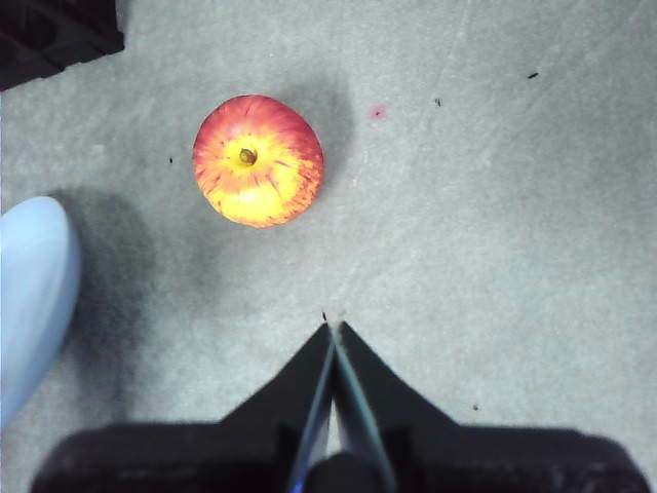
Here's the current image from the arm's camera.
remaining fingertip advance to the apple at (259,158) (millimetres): 140
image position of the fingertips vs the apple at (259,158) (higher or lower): lower
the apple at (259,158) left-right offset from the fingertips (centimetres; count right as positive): -4.2
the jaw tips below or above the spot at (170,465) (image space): above
